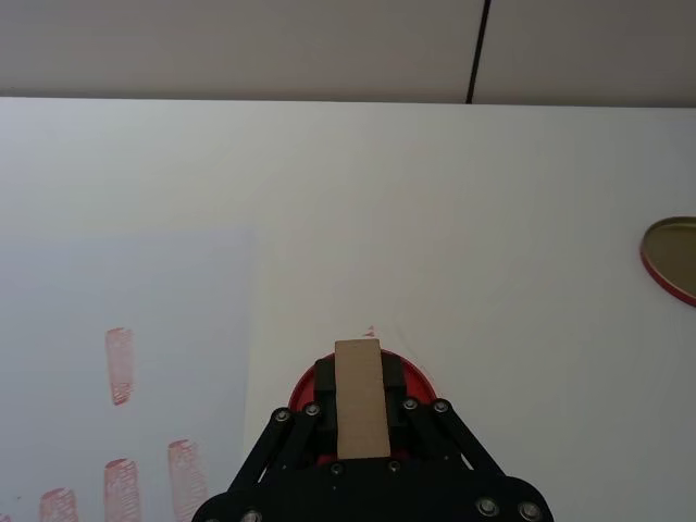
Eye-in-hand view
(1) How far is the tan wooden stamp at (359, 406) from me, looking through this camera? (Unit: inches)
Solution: 6.4 in.
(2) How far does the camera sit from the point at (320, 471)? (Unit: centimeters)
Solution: 13.0 cm.
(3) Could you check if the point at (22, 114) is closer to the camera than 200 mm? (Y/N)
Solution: N.
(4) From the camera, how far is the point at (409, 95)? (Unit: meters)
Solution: 0.383 m.
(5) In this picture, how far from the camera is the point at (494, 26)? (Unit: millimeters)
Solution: 339 mm.
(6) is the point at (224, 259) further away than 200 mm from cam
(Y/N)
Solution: Y.
